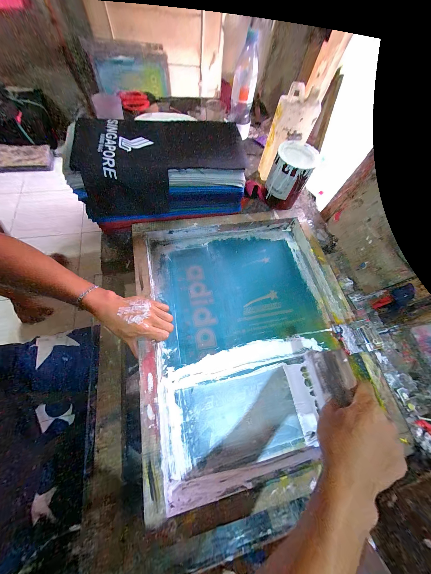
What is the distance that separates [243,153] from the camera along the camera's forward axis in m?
0.601

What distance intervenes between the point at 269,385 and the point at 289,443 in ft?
0.323

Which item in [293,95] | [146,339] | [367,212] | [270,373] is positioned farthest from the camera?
[367,212]

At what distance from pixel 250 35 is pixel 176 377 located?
0.858 metres

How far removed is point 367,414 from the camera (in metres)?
0.223

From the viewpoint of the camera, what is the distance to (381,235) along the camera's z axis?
47.3 centimetres

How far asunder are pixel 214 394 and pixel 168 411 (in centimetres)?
8.8

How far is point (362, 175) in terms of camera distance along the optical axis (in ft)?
1.629

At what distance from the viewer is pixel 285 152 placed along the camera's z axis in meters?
0.465

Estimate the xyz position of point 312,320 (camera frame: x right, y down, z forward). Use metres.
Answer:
(0.230, 0.080, 0.438)

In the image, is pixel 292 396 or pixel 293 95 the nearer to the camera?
pixel 292 396

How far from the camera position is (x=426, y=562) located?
0.923 ft

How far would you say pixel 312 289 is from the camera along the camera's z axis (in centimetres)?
46.8

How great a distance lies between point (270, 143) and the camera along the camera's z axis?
0.539 m

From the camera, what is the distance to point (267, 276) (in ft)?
1.583

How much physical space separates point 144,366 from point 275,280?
0.354 m

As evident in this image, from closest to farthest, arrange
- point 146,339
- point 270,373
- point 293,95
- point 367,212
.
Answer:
point 146,339 < point 270,373 < point 293,95 < point 367,212

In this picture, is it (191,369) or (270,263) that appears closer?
(191,369)

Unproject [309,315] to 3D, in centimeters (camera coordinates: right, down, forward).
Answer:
(22.5, 6.9, 44.3)

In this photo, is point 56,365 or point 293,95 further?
point 293,95

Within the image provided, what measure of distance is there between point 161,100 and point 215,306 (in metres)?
0.685

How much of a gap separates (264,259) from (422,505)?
535mm

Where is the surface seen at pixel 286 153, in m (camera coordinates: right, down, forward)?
(0.179, -0.336, 0.467)
